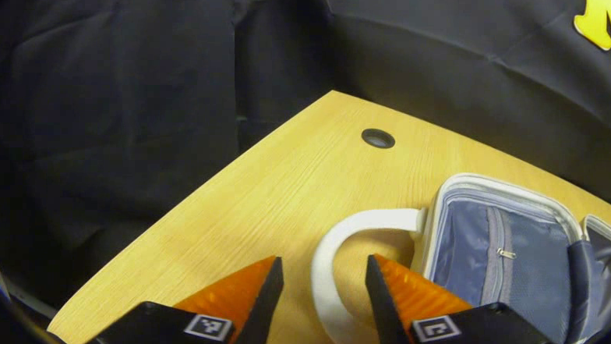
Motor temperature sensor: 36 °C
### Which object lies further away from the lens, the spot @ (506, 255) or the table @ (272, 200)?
The table.

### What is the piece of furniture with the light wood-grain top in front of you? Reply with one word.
Table

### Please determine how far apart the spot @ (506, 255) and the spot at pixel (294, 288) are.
0.177 meters.

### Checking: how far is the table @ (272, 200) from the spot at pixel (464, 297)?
0.192 meters.

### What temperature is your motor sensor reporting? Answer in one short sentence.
My motor temperature sensor reads 36 °C.

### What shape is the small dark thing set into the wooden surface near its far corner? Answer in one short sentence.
It looks round, appearing as an oval from this angle.

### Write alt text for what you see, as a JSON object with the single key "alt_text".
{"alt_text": "A robot gripper with orange fingers reaches toward the pale curved handle of an open, blue-lined case on a wooden table, with black fabric behind."}

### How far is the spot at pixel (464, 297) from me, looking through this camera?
0.122 meters.

